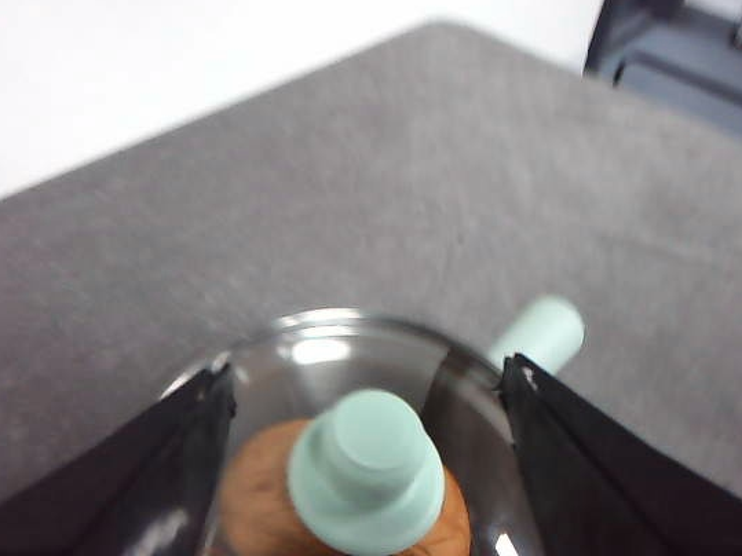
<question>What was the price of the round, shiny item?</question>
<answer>Can't tell from the photo.</answer>
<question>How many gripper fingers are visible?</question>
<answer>Two gripper fingers are visible.</answer>
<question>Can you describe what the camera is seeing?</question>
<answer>A dark gripper reaches over a round, shiny piece of cookware resting on a grey surface. The cookware has pale green parts, and something orange-brown shows around one of them. The background is bright white, with a dark object in the upper right corner.</answer>
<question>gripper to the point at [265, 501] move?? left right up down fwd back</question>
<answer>left by 38 mm, then down by 96 mm, then forward by 67 mm</answer>
